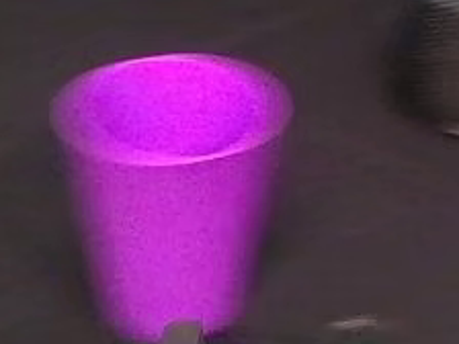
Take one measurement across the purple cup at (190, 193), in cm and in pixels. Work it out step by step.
Actual size ≈ 9.5 cm
Edges: (157, 55), (223, 325)
Size in the image = √((223 - 157)² + (325 - 55)²) = 278 px
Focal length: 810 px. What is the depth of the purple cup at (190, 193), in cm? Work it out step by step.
Depth = focal length × actual size / size in the image = 810 × 9.5 / 278 = 27.7 cm
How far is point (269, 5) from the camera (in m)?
0.520
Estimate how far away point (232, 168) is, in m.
0.232
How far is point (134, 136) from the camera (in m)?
0.280
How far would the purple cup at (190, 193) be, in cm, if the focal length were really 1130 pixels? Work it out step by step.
Depth = focal length × actual size / size in the image = 1130 × 9.5 / 278 = 38.6 cm
